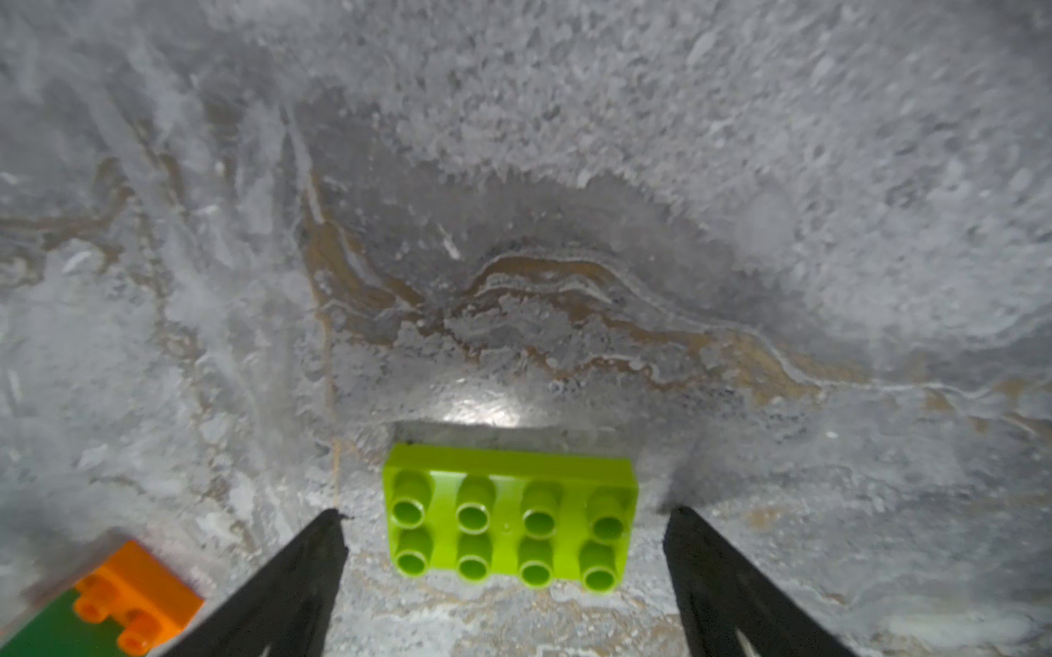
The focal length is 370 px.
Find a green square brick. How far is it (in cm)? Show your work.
Pixel: (531, 516)
Edge pixels: (386, 510), (631, 527)
Span in pixels = √((631 - 386)² + (527 - 510)²) = 246 px
Real span ≈ 6.0 cm
Depth = focal length · real span / span in pixels = 370 · 6.0 / 246 = 9.0 cm
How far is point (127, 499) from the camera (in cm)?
11.4
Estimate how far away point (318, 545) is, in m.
0.08
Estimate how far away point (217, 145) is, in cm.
7.9
